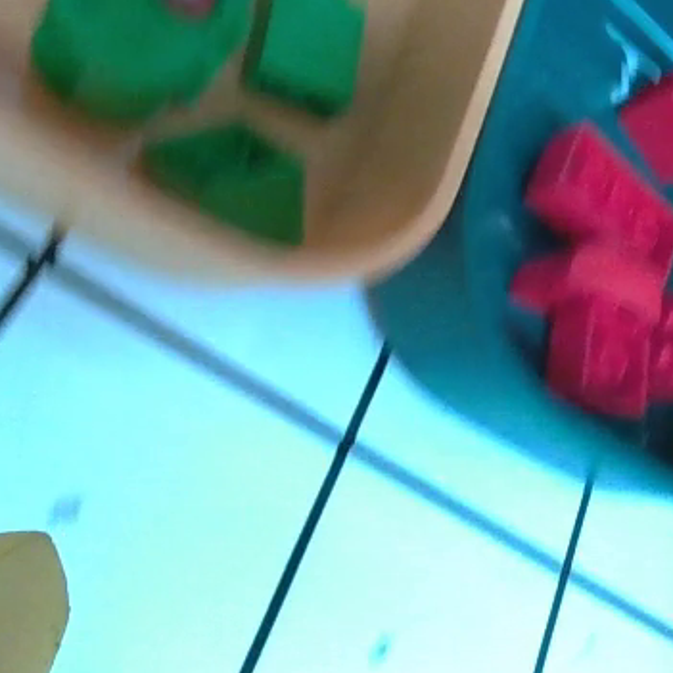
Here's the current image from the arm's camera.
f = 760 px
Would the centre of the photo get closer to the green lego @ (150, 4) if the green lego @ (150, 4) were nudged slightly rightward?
yes
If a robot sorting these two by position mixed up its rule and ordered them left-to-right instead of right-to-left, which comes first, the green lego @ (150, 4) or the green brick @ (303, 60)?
the green lego
